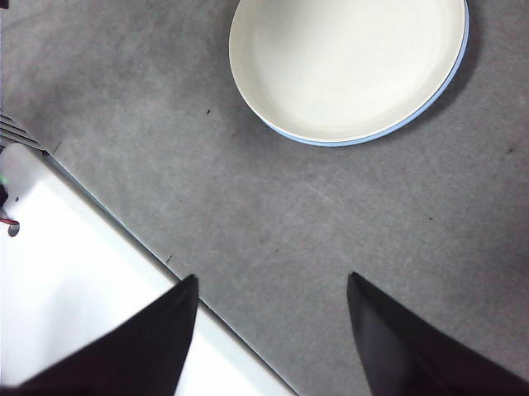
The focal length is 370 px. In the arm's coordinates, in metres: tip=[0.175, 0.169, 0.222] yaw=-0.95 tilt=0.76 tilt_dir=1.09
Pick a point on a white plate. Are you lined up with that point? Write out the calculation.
White plate: pixel (347, 62)
Where the gripper would land if lowered straight down: (368, 301)
Error right in the picture ≈ -0.003 m
Error up in the picture ≈ 0.214 m
Picture right, in the arm's axes = (cos(yaw), sin(yaw)) = (cos(-0.95), sin(-0.95)) = (0.582, -0.813)
Picture up, in the arm's axes = (-sin(yaw), cos(yaw)) = (0.813, 0.582)
Move = error right × picture right + error up × picture up = -0.003 × (0.582, -0.813) + 0.214 × (0.813, 0.582) = (0.172, 0.127) m
Goal = tip + move = (0.175, 0.169) + (0.172, 0.127) = (0.347, 0.296) m
Distance to move = √(0.172² + 0.127²) = 0.214 m
Lined up (within 0.02 m)? 0.214 ≥ 0.02, so no
